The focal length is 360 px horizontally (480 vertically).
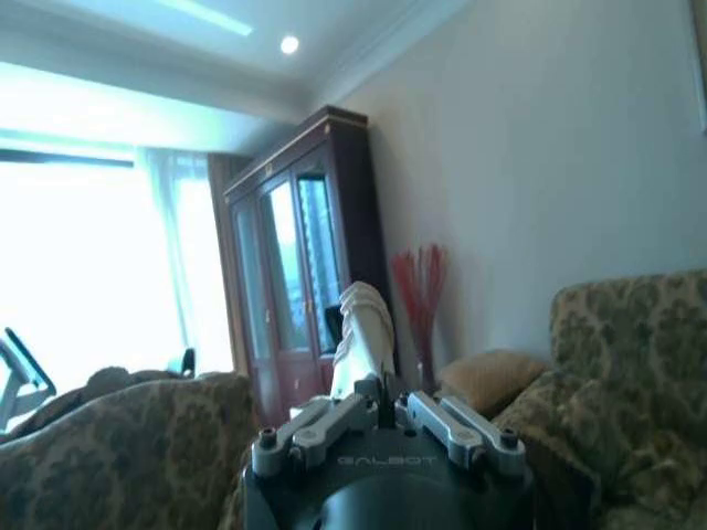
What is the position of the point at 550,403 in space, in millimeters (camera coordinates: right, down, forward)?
(736, 389, 1368)

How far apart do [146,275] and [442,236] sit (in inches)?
100.42

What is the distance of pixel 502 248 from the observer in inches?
83.83

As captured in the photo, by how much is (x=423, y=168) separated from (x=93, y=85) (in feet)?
6.929

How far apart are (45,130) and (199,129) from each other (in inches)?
39.64

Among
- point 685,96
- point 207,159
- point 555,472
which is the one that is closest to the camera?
point 555,472

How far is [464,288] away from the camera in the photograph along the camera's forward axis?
7.583ft

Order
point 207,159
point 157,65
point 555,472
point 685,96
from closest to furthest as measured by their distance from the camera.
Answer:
point 555,472 < point 685,96 < point 157,65 < point 207,159

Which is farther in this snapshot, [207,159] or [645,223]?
[207,159]

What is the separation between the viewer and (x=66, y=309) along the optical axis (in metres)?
2.755

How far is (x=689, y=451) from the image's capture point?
3.989 feet

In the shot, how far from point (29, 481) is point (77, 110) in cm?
205.9

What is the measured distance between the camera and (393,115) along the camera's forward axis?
2606 mm

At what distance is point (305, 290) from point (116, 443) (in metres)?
1.616

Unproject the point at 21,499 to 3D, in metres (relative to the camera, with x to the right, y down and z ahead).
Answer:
(-0.944, 0.486, 0.996)

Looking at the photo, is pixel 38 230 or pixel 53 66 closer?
pixel 53 66

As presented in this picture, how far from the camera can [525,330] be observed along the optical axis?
2064 millimetres

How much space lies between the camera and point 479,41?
2.140 m

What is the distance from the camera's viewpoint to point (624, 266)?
1731 millimetres

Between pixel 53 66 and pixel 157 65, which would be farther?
pixel 157 65

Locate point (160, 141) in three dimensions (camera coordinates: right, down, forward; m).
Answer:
(-1.677, -0.803, 3.016)

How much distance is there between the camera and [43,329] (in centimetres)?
265.4

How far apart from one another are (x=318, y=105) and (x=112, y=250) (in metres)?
1.992
